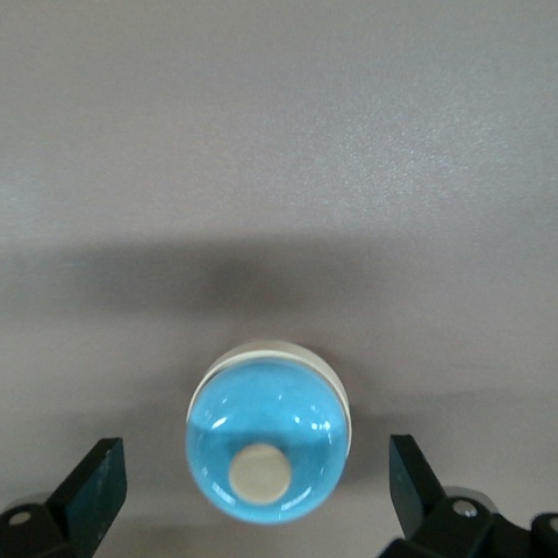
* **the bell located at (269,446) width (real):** 5.3 cm
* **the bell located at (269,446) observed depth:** 13.9 cm
